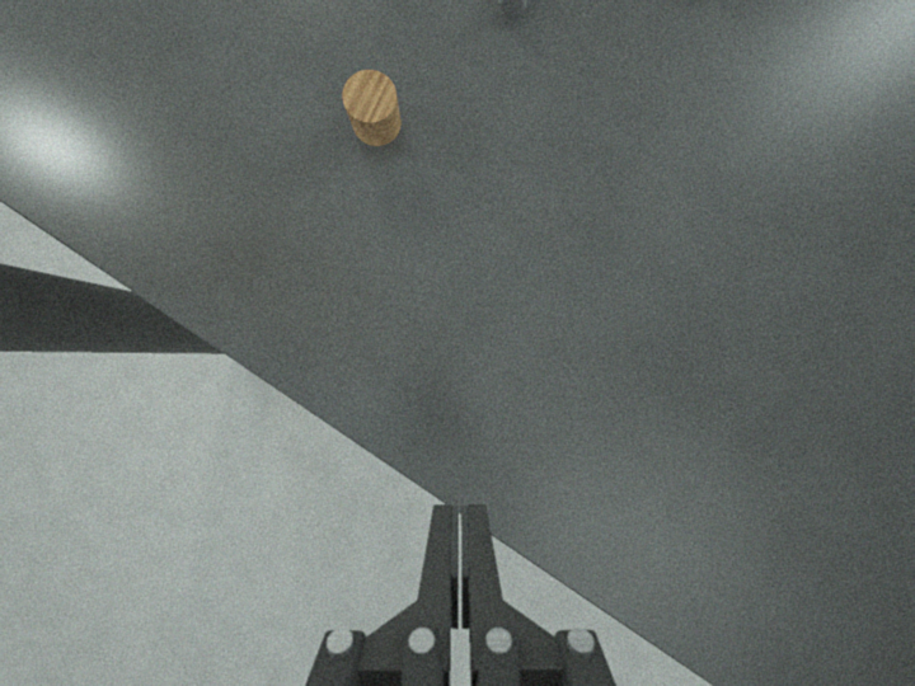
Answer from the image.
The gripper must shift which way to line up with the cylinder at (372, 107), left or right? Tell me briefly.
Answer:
Left, no doubt.
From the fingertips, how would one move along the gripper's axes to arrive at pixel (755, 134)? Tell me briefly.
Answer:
Pixel (755, 134) is 0.235 m to the right, 0.113 m up and 0.296 m forward.
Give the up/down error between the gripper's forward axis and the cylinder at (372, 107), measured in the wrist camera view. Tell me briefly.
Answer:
About 0.128 m up.
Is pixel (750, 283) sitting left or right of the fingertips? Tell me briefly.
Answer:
For pixel (750, 283), it's right.
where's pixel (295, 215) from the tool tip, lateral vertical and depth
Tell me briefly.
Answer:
I'd say 0.124 m to the left, 0.056 m up and 0.255 m forward.
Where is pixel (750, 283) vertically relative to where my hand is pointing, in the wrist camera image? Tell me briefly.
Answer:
Approximately 0.004 m up.
